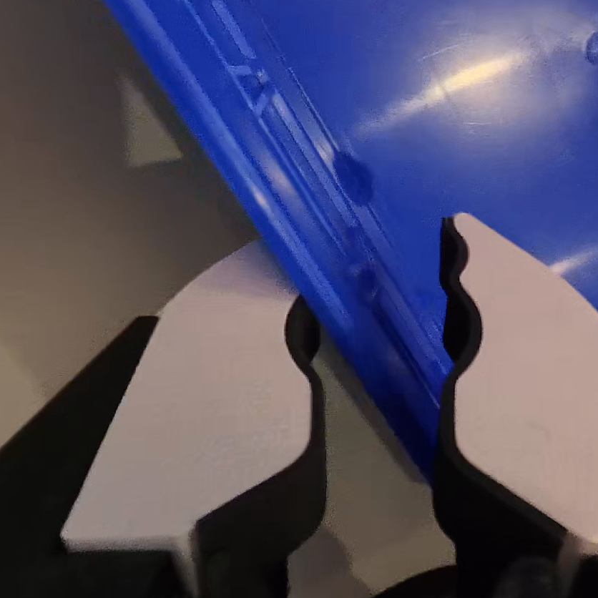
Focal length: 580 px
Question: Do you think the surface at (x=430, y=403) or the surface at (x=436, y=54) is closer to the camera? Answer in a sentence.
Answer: Of the two, the surface at (x=430, y=403) and the surface at (x=436, y=54), the one nearest the camera is the surface at (x=430, y=403).

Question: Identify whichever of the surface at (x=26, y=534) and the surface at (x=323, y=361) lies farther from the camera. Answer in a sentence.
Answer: As for the surface at (x=26, y=534) and the surface at (x=323, y=361), the farther away is the surface at (x=323, y=361).

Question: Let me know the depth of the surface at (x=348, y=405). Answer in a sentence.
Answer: The camera sees the surface at (x=348, y=405) at a depth of 22.7 cm.

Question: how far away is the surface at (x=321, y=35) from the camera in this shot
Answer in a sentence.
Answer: The surface at (x=321, y=35) lies at roughly 17.4 cm from the camera.

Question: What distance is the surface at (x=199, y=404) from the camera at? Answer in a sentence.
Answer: From the lens, the surface at (x=199, y=404) is about 8.3 cm away.

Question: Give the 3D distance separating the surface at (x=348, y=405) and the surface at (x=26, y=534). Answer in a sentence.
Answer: The segment joining the surface at (x=348, y=405) and the surface at (x=26, y=534) has a length of 16.6 cm.

